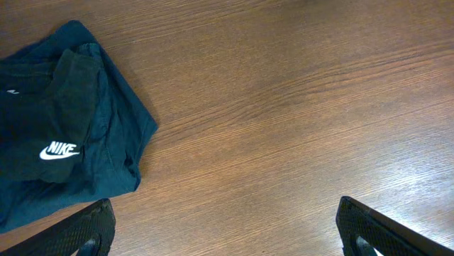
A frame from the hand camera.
1. tool tip to the T-shirt at x=104, y=177, distance please
In millimeters, please.
About 255mm
